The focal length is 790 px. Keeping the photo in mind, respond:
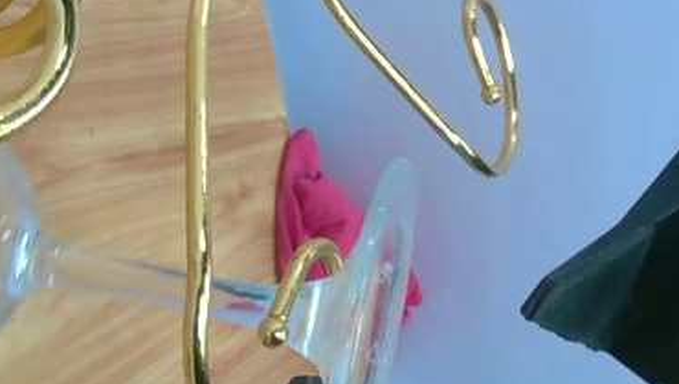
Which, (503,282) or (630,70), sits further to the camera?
(503,282)

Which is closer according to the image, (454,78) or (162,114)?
(162,114)

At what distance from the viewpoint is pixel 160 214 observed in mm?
609

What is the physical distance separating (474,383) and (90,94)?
51.1 centimetres

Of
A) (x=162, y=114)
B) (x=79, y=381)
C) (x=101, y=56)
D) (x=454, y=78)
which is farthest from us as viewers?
(x=454, y=78)

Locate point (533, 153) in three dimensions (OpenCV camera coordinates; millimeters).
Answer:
(185, -35, 773)

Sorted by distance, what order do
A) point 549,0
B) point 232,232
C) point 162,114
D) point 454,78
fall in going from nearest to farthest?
point 162,114 → point 232,232 → point 549,0 → point 454,78

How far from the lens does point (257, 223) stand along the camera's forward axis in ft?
2.384

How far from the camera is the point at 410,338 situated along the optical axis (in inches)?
34.24

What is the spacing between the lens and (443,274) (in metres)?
0.838

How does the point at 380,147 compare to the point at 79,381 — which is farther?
the point at 380,147

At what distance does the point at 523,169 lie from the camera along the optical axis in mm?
780

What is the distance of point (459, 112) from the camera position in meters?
0.795

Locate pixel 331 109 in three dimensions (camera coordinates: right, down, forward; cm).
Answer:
(-0.9, -8.4, 85.2)

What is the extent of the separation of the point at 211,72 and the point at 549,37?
30.7 centimetres

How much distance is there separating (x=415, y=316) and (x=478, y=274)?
3.47 inches

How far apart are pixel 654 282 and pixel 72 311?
0.387 m

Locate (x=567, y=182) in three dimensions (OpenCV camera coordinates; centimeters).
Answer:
(21.7, -0.7, 76.4)

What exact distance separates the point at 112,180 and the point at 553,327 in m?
0.414

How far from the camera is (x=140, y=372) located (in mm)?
565

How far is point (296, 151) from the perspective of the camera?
30.64 inches

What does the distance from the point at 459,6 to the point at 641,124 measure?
0.200 m

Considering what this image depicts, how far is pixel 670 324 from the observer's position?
0.260 m
